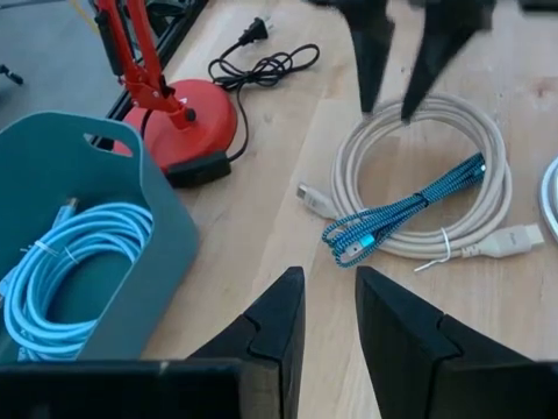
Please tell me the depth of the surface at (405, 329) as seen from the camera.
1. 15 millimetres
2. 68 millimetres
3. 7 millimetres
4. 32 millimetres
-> 2
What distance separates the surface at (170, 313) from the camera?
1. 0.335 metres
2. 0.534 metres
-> 1
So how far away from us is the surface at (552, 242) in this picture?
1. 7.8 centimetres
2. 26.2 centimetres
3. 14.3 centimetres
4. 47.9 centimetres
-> 2
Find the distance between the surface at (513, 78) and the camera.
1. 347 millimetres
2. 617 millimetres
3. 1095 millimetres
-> 1
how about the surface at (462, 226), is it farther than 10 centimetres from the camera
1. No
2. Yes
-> 2
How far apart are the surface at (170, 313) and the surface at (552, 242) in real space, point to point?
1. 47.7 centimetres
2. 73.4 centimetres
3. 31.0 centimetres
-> 3
